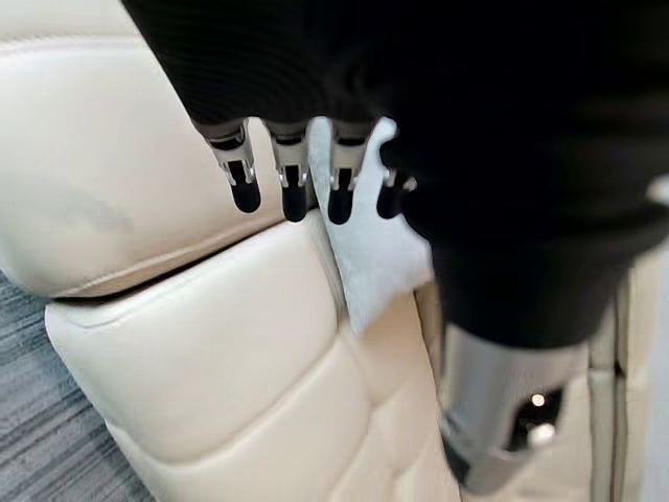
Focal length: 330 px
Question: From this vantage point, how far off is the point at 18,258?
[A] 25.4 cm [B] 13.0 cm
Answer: [A] 25.4 cm

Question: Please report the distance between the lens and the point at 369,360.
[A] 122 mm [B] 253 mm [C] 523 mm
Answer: [C] 523 mm

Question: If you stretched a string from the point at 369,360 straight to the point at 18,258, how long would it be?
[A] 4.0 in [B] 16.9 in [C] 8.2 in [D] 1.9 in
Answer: [B] 16.9 in

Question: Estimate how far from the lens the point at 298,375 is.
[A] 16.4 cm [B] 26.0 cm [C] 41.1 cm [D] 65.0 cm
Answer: [C] 41.1 cm

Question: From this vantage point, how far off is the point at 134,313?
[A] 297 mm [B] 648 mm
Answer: [A] 297 mm

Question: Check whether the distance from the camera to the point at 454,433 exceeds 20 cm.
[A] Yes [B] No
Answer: [B] No

